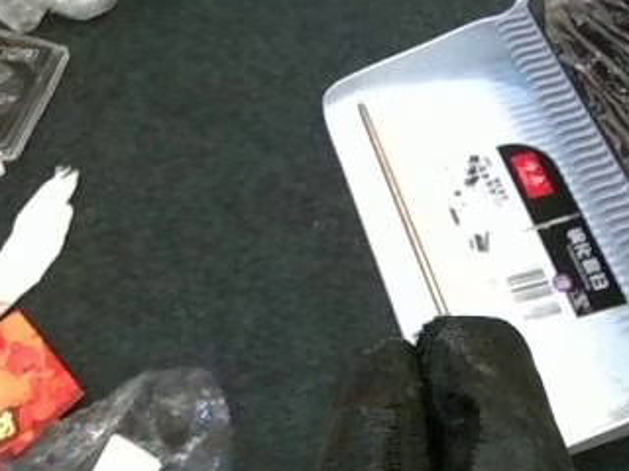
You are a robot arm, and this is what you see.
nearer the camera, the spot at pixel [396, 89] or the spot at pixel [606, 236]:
the spot at pixel [606, 236]
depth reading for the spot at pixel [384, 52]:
20.5 inches
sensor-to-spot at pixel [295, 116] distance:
19.5 inches
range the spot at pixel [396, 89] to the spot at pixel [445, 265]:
5.0 inches
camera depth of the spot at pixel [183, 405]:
15.1 inches
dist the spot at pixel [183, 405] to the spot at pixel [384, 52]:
10.5 inches
